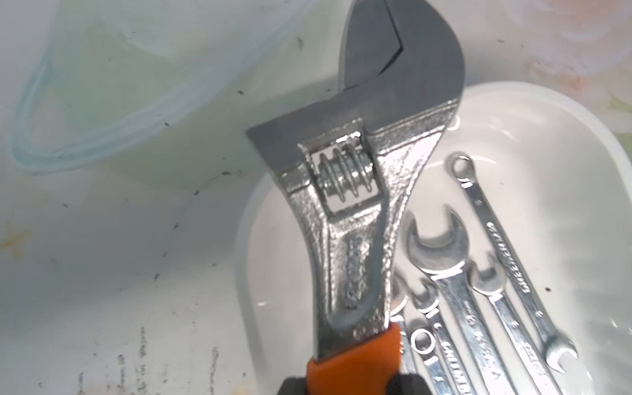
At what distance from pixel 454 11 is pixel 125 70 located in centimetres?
21.2

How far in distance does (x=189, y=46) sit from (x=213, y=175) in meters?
0.081

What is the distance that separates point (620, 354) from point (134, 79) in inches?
12.65

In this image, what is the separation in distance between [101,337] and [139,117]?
126 millimetres

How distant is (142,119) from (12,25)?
11.6 cm

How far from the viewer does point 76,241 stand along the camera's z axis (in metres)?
0.245

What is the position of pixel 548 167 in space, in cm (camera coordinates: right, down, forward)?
(13.3, -1.6, 19.5)

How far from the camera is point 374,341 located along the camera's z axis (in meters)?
0.088

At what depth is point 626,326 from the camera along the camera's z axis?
0.185m

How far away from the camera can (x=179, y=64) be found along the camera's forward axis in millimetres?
239

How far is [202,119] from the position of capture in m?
0.234

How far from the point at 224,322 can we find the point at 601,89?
252 millimetres

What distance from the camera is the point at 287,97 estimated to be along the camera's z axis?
22.5 centimetres

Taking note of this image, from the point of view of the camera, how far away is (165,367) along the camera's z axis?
230 millimetres

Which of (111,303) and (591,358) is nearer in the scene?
(591,358)

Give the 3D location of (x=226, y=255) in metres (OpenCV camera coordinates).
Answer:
(-0.051, 0.031, 0.226)

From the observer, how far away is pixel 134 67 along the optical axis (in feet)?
0.803

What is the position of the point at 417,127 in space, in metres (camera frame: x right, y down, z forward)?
(0.025, -0.016, 0.088)

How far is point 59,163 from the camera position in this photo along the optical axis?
0.251 meters

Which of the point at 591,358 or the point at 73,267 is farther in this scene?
the point at 73,267

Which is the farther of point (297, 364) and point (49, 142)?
point (49, 142)
